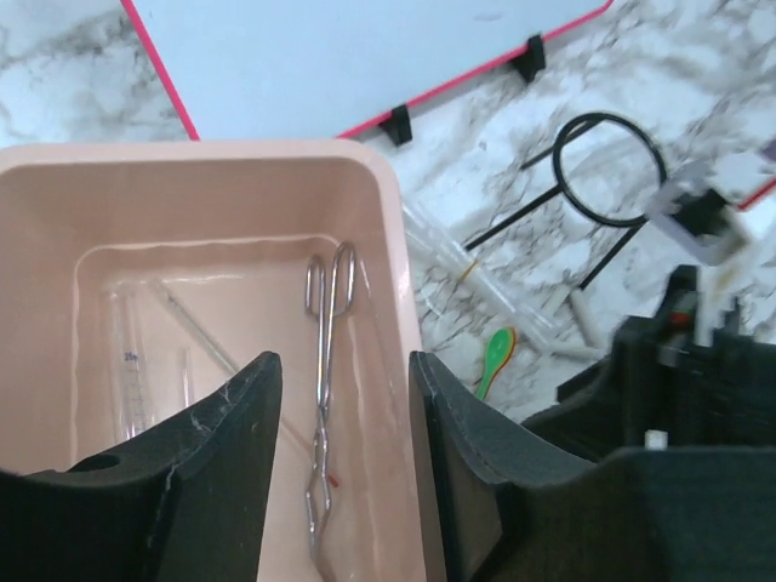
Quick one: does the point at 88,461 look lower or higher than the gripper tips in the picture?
lower
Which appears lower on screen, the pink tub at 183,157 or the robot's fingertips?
the robot's fingertips
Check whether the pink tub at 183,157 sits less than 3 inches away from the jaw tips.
no
